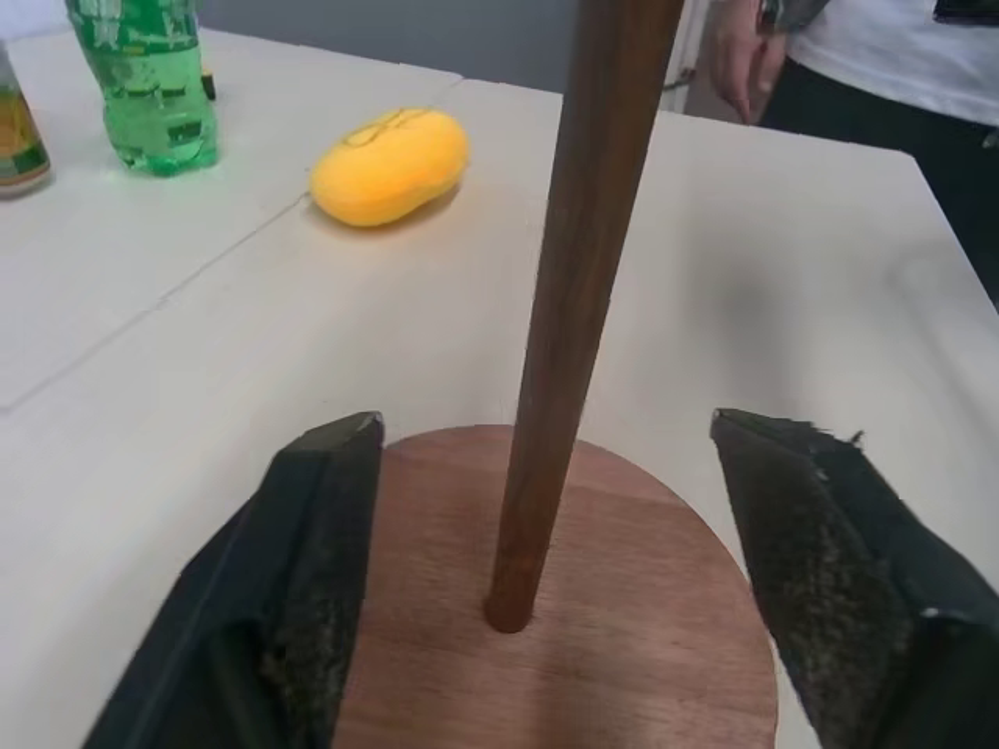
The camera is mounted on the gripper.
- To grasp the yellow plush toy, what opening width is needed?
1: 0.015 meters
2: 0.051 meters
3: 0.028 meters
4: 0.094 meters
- 2
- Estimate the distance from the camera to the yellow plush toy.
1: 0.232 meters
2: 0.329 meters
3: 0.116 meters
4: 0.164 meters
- 2
